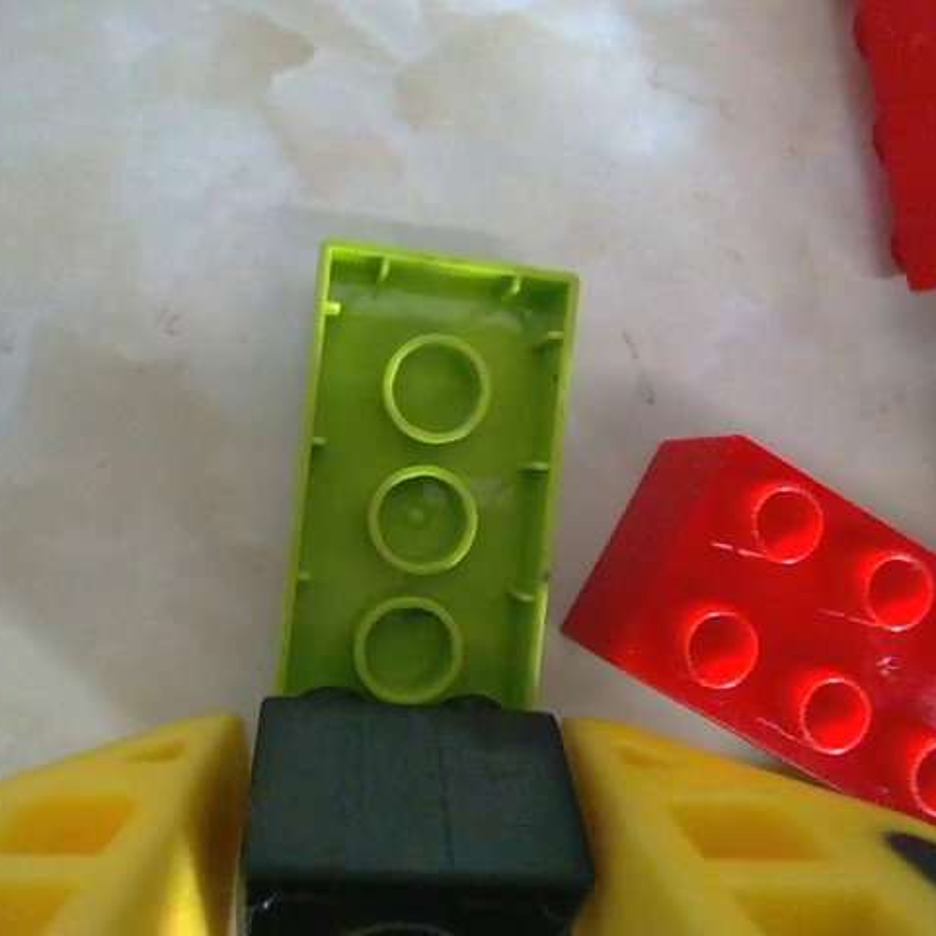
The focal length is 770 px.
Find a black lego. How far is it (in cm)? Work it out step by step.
Location: (412, 810)
Opposite edges: (250, 812), (580, 812)
Size in pixels = 580 - 250 = 330 px
Actual size ≈ 3.1 cm
Depth = focal length · actual size / size in pixels = 770 · 3.1 / 330 = 7.2 cm
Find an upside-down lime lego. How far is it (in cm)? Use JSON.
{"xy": [428, 488], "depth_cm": 9.6}
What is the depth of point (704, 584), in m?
0.088
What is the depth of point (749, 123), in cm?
11.0
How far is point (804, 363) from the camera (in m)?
0.111
